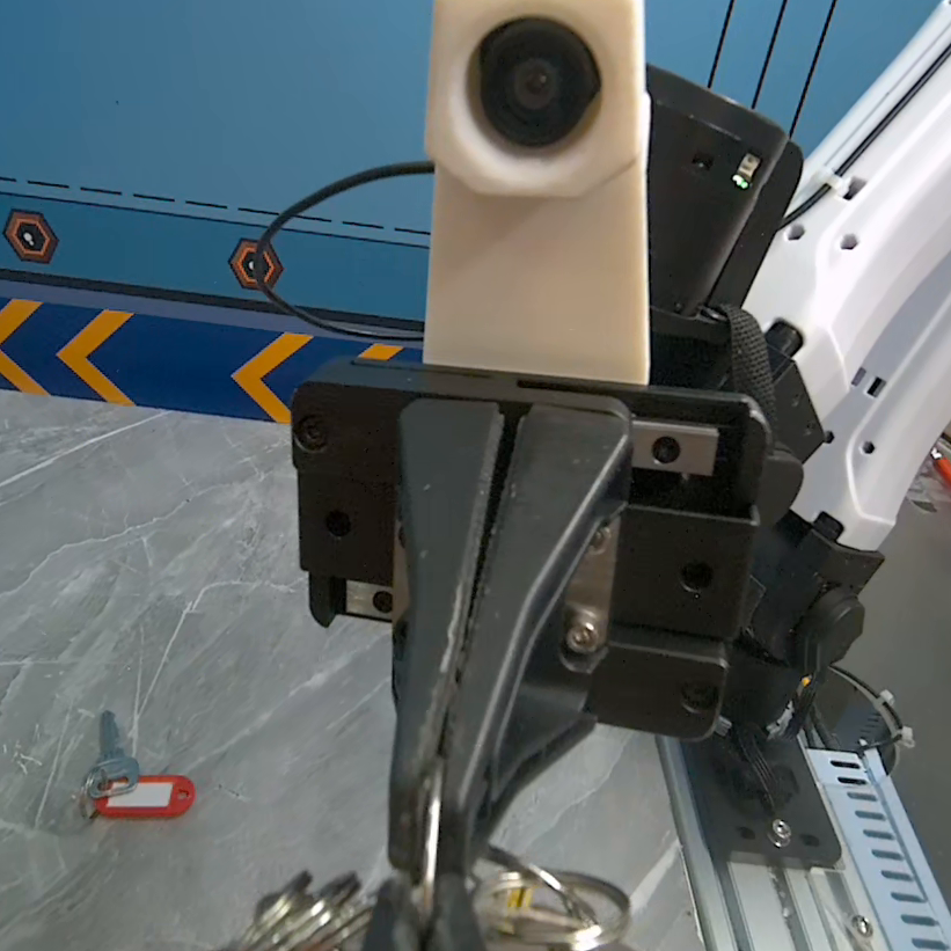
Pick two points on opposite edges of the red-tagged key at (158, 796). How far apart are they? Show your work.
Actual size ≈ 4.4 cm
Opposite edges: (104, 796), (195, 796)
Size in pixels = 195 − 104 = 91 px
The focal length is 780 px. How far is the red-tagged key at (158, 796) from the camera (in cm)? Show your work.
Depth = focal length × actual size ÷ size in pixels = 780 × 4.4 ÷ 91 = 37.7 cm
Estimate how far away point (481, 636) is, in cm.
11.6
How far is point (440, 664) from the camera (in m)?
0.112
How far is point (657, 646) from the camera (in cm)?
16.8
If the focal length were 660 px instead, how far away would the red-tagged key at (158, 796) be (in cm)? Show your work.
Depth = focal length × actual size ÷ size in pixels = 660 × 4.4 ÷ 91 = 31.9 cm
